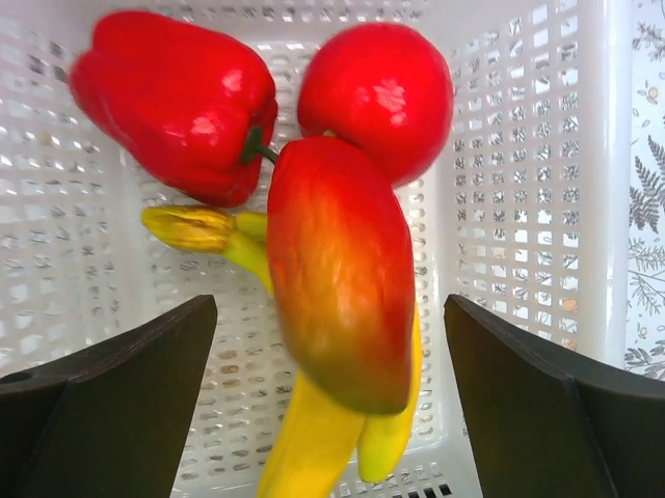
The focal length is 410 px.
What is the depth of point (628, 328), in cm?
31.3
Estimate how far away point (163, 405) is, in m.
0.104
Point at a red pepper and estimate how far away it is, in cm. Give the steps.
Pixel: (181, 93)
Opposite edges: (144, 167), (212, 31)
Span in the image = √((212 - 144)² + (167 - 31)²) = 152 px
Physical span ≈ 6.4 cm
Depth = focal length · physical span / span in the image = 410 · 6.4 / 152 = 17.3 cm
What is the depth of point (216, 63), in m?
0.165
